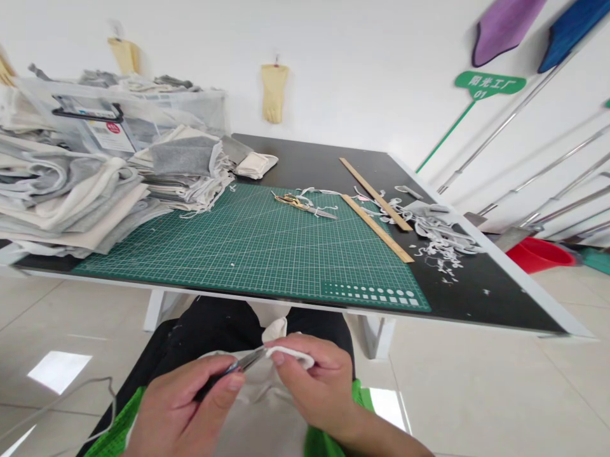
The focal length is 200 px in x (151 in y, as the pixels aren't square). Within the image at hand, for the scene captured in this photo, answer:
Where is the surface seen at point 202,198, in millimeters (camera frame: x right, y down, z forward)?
(-277, -106, 499)

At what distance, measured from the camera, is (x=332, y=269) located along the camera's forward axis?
0.394 meters

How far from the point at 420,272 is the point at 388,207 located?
0.306m

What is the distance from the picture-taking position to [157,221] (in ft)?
1.381

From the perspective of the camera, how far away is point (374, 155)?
117.2cm

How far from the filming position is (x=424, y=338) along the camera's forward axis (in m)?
0.950

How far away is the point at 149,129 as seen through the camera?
0.522 meters

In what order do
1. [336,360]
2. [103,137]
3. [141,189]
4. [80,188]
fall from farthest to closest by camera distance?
[103,137], [141,189], [80,188], [336,360]

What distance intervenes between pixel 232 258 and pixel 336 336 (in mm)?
339

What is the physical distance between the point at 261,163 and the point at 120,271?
23.06 inches

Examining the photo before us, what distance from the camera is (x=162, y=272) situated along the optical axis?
12.66 inches

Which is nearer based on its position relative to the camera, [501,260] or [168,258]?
[168,258]

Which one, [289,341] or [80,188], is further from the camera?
[80,188]

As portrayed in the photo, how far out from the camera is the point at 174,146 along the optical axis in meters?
0.397

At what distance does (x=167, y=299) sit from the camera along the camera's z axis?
86.2 centimetres

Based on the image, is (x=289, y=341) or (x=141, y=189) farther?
(x=141, y=189)

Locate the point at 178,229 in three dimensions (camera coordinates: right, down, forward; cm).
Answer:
(-28.5, 0.4, 41.3)

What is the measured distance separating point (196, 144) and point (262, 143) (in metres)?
0.937

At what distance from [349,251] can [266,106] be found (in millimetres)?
1162

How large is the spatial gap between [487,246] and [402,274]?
0.330 metres

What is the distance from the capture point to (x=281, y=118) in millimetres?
1102

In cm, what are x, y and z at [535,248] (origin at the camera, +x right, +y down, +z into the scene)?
(185.4, 21.2, 176.2)

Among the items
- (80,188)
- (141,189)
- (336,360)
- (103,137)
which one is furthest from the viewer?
(103,137)
